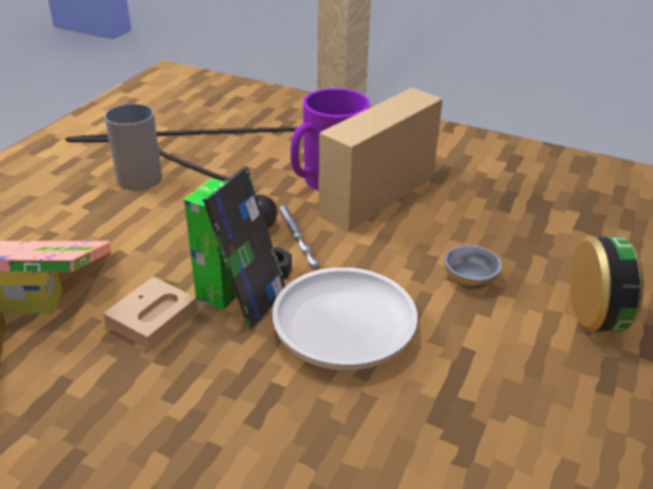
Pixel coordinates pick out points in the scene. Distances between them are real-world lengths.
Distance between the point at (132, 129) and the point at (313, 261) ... 10.1 in
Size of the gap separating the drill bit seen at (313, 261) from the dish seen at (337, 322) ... 0.9 in
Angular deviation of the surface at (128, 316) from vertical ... 89°
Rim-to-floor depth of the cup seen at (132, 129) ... 3.1 in
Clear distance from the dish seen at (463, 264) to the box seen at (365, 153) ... 4.4 in
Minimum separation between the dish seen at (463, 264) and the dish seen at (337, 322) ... 2.2 in
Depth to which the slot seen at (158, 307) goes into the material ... 0.3 in
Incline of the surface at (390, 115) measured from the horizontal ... 0°
